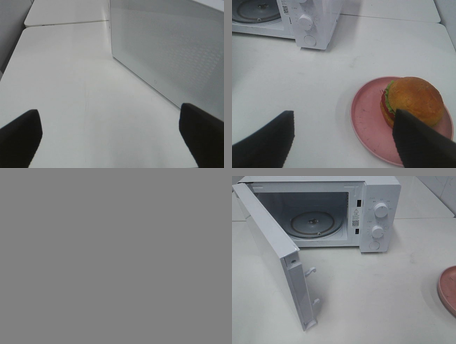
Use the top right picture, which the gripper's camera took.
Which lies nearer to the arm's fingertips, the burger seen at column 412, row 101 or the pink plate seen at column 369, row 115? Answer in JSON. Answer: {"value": "burger"}
